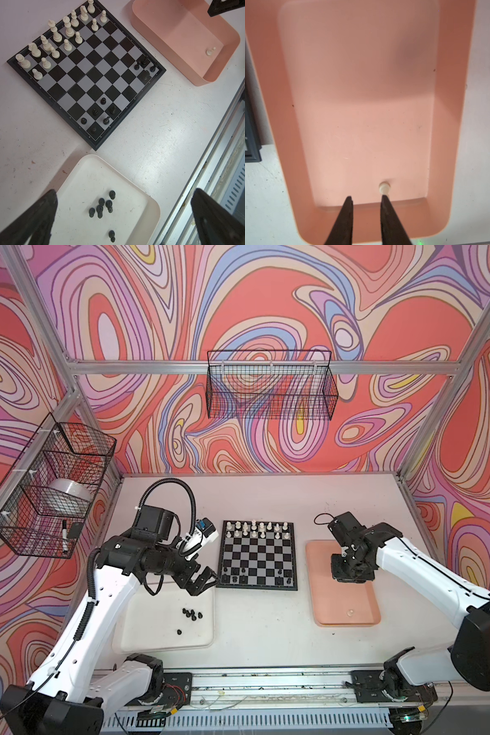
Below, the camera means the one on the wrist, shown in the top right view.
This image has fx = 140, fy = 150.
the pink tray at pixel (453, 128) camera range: 0.15 metres
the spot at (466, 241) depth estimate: 0.25 metres
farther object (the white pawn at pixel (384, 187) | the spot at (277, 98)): The white pawn at pixel (384, 187)
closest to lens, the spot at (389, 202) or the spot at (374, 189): The spot at (389, 202)
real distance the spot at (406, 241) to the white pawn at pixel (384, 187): 0.15 metres
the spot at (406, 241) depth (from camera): 0.06 metres
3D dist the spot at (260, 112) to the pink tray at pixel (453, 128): 0.22 metres
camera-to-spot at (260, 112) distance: 0.17 metres
